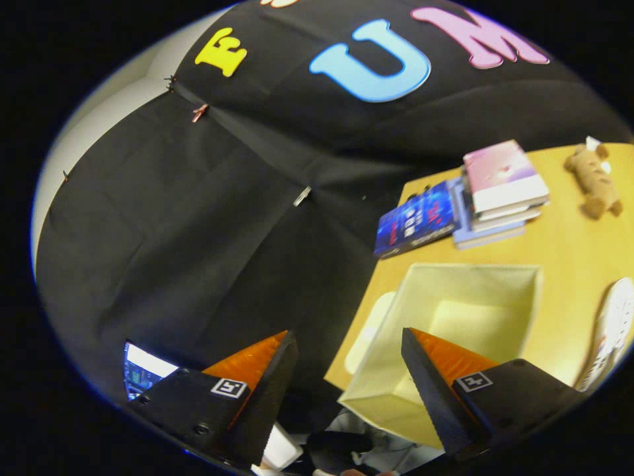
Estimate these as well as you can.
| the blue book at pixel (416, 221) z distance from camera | 52 centimetres |
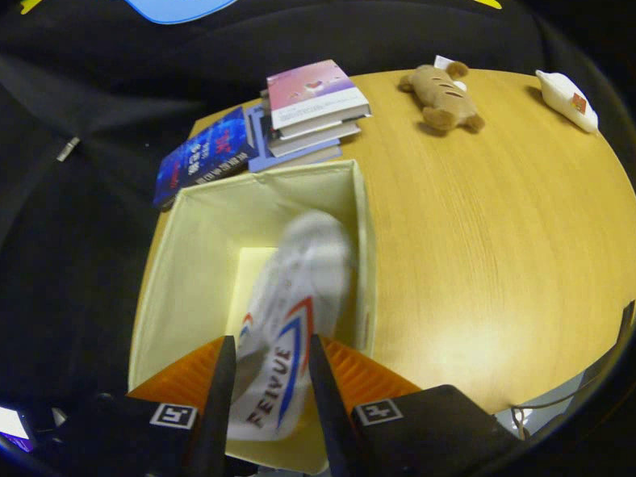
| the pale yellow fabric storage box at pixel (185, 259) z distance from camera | 26 centimetres |
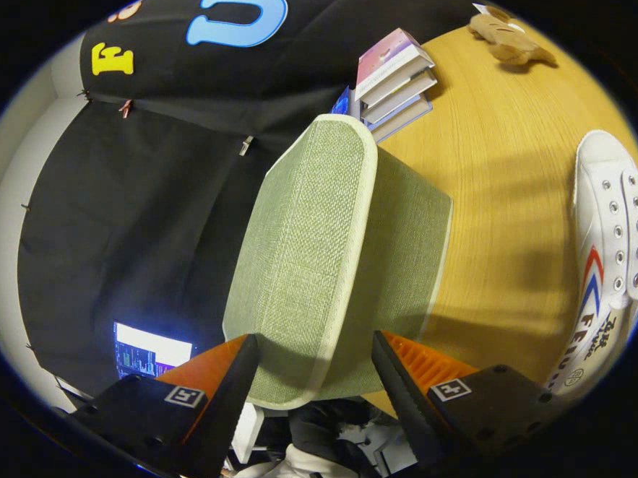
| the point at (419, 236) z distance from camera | 22 centimetres |
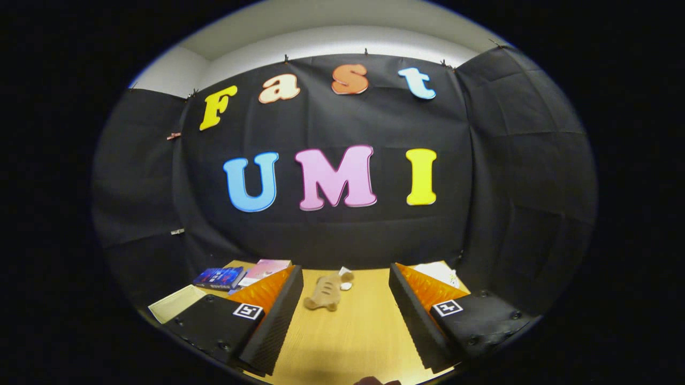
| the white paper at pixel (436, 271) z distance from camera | 46 centimetres |
